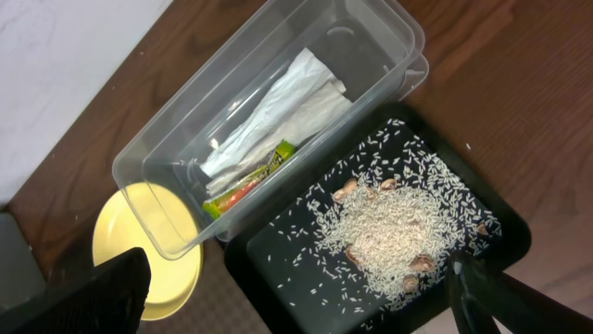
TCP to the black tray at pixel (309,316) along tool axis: 17.7 cm
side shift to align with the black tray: right: 1.8 cm
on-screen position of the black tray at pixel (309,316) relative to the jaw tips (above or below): below
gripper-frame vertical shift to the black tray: down: 23.9 cm
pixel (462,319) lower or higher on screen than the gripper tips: lower
